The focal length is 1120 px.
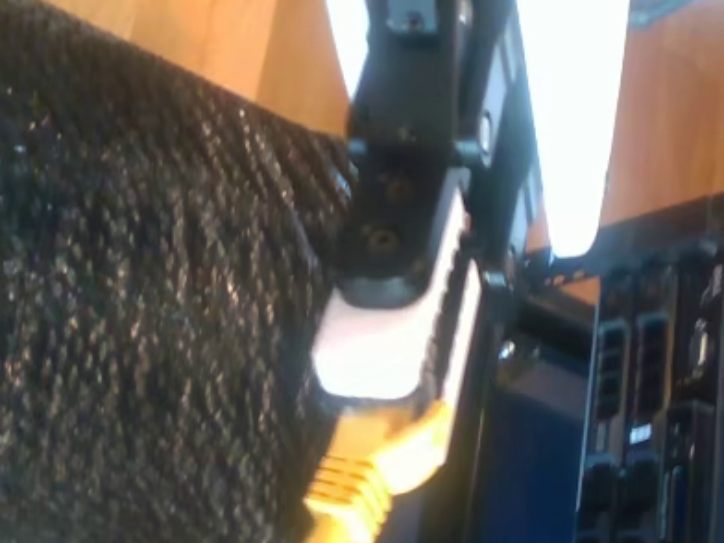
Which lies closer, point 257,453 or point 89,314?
point 89,314

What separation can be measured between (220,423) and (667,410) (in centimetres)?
22.4

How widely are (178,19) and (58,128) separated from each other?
0.201 m

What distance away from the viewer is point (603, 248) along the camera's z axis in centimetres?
63.9

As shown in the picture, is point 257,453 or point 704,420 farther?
point 257,453

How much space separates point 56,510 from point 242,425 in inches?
4.04

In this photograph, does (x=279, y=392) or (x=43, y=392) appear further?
(x=279, y=392)

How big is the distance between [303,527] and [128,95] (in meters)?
0.237

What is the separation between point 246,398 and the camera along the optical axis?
57.8cm

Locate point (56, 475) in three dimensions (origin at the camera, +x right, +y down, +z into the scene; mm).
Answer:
(-137, 92, 514)

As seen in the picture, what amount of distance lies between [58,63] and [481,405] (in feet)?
1.060

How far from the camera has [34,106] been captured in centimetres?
52.7

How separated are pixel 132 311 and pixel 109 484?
0.082m

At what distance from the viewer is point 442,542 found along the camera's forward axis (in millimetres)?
676

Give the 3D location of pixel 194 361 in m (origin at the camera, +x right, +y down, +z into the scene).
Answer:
(-0.083, 0.045, 0.563)

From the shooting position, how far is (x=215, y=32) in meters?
0.728

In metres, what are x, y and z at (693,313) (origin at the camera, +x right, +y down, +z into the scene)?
(0.168, 0.021, 0.566)

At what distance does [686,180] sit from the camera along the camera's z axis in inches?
105.87

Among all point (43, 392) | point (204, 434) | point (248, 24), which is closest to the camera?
point (43, 392)

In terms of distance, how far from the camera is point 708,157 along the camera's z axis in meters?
2.766

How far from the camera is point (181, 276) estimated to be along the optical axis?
56.3 cm

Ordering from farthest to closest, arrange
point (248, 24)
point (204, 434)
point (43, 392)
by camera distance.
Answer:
point (248, 24), point (204, 434), point (43, 392)

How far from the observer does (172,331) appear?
55.7 cm
